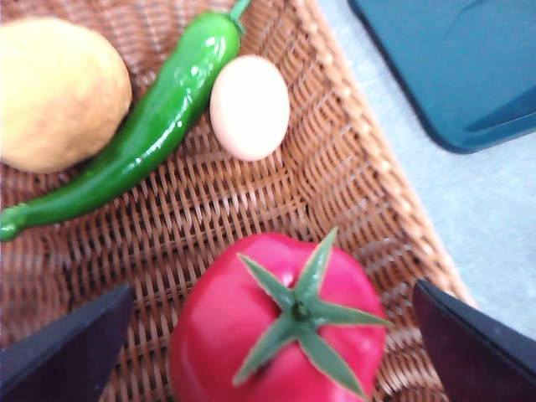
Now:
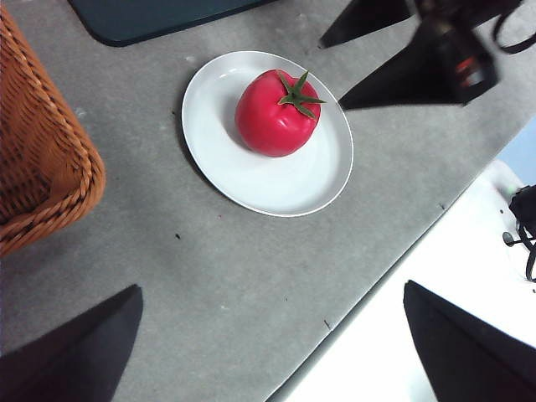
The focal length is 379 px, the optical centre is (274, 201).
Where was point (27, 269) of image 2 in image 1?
out of view
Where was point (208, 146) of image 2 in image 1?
out of view
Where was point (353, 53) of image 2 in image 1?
out of view
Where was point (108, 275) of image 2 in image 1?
out of view
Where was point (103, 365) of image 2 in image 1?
on the gripper
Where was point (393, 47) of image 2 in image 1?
out of view
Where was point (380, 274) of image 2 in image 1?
out of view
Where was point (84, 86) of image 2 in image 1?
hidden
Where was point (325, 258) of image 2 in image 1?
out of view
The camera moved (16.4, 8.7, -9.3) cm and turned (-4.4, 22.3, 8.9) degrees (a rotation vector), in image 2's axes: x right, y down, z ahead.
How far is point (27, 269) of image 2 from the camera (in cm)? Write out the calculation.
In image 1: out of view, so can't triangulate
Depth by eye ≈ 27.9 cm
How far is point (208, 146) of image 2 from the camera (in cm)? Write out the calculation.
In image 1: out of view, so can't triangulate
Depth by eye ≈ 36.7 cm
